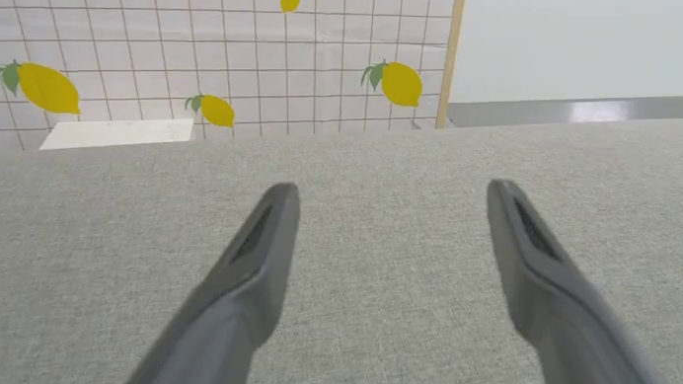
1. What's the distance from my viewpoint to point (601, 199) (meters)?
0.308 meters.
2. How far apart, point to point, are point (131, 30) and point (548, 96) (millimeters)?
936 millimeters.
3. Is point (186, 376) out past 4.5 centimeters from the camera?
Yes.
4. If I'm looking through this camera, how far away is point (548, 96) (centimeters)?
116.1 centimeters.
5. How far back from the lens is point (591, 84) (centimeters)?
116.4 centimeters.
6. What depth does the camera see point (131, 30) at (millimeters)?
762 millimeters.
